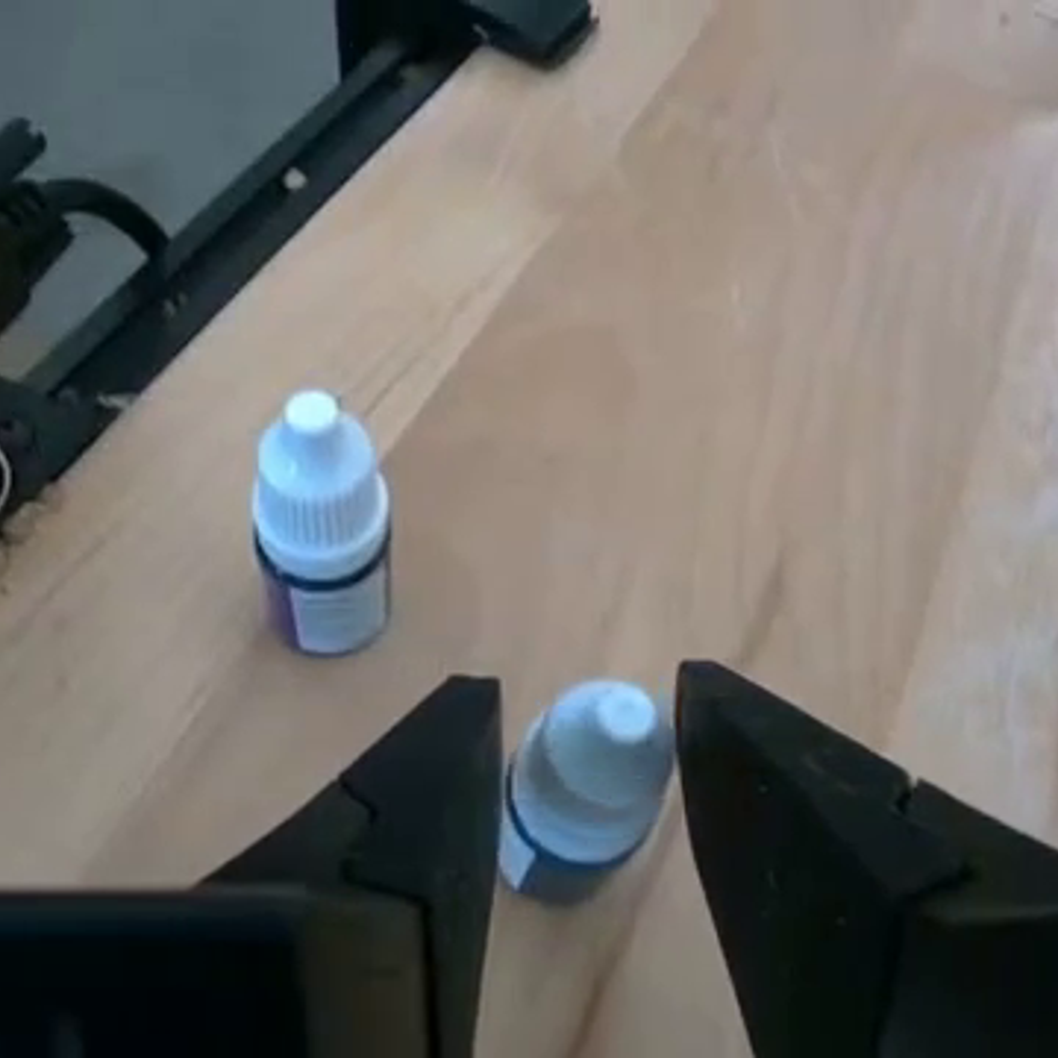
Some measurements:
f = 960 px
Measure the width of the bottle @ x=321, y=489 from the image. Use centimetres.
1.7 cm

